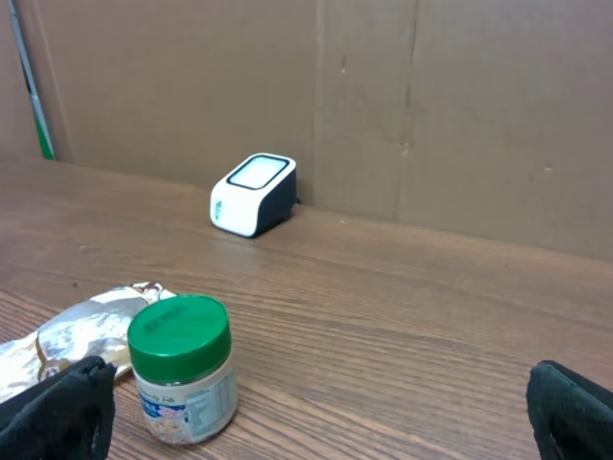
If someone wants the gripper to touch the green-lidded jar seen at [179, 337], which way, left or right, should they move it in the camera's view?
left
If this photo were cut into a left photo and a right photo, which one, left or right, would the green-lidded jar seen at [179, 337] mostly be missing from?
right
